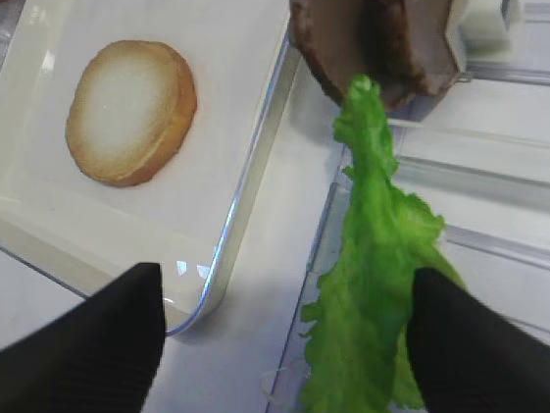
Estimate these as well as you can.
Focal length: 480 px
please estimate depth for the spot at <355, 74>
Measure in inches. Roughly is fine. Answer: Somewhere near 7 inches.
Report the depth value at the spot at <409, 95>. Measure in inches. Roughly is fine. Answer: That's 8 inches.
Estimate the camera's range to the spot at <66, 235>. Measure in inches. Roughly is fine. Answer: Approximately 13 inches.
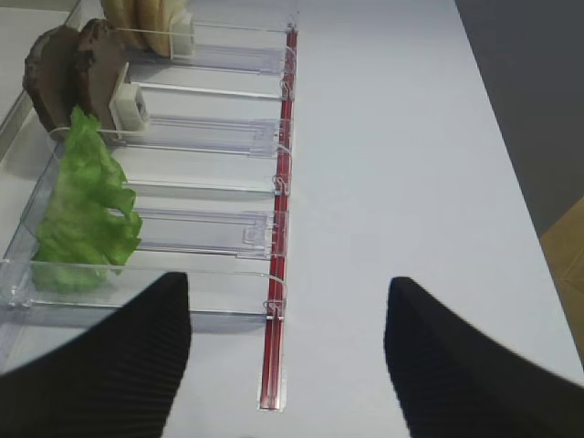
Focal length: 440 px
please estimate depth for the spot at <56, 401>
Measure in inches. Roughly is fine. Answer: Somewhere near 2 inches.
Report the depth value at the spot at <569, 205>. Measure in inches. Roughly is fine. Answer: That's 36 inches.
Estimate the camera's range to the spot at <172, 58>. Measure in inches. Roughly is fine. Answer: Approximately 18 inches.
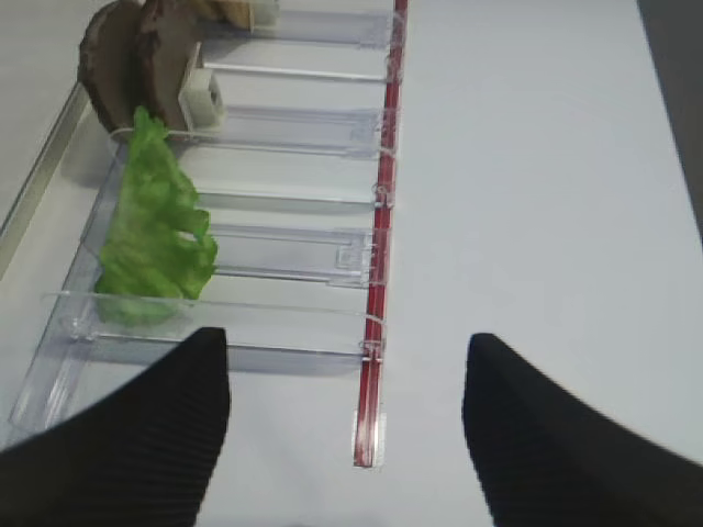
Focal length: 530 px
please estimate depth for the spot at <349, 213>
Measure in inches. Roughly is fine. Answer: Somewhere near 14 inches.
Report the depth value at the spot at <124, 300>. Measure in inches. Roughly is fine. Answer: That's 12 inches.
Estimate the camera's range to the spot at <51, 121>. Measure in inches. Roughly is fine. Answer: Approximately 15 inches.
